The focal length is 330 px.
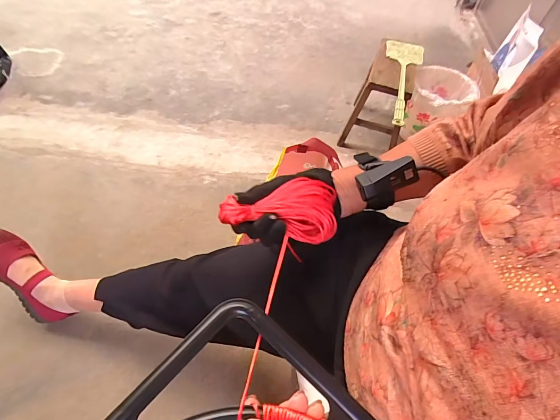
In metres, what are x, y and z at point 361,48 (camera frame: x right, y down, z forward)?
(0.391, -0.777, 1.565)

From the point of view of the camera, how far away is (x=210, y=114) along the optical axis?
1327 millimetres

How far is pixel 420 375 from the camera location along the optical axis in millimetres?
230

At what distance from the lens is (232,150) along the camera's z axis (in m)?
1.216

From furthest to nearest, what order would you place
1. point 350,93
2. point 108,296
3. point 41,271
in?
1. point 350,93
2. point 41,271
3. point 108,296

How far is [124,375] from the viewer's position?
75.6 centimetres

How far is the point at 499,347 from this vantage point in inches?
7.23

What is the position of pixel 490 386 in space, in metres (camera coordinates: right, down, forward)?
(0.120, 0.101, 0.186)

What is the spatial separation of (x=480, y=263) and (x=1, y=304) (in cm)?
100.9

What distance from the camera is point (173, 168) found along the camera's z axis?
111.9cm

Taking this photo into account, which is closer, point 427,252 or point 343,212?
point 427,252

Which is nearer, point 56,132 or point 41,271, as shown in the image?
point 41,271

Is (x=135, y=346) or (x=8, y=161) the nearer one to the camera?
(x=135, y=346)

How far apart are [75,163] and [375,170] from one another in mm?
1086

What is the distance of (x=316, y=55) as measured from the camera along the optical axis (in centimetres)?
155.8

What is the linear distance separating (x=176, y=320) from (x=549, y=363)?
549 millimetres

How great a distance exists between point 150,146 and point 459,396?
3.945ft

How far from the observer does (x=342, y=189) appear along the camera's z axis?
0.421 metres

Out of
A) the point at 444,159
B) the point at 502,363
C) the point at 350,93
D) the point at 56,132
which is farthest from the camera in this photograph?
the point at 350,93

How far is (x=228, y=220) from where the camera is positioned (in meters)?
0.377

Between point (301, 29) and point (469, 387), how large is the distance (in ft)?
5.987

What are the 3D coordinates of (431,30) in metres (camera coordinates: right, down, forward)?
(0.811, -0.964, 1.741)

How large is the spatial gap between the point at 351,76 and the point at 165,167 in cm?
91.1
